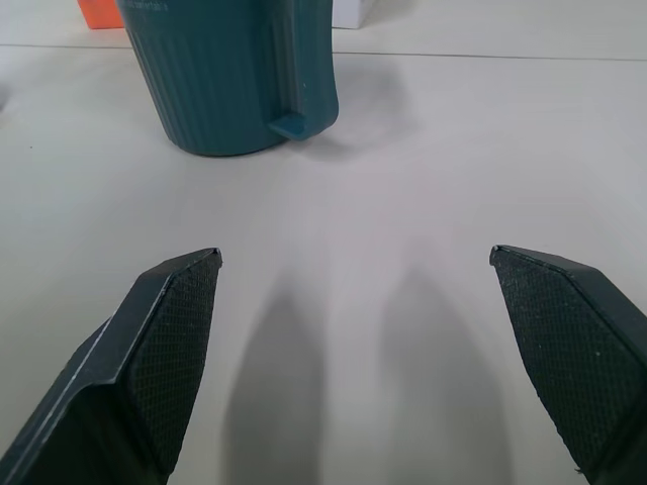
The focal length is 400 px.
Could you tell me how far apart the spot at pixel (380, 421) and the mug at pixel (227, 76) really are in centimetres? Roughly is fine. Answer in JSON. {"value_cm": 14}
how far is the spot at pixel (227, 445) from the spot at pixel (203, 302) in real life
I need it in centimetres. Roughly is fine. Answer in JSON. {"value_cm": 4}
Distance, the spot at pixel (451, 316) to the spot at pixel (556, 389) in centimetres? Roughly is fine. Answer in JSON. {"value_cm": 5}
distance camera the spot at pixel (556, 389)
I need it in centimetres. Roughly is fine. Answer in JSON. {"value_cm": 7}
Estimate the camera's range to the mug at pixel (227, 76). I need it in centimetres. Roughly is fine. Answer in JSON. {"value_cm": 17}
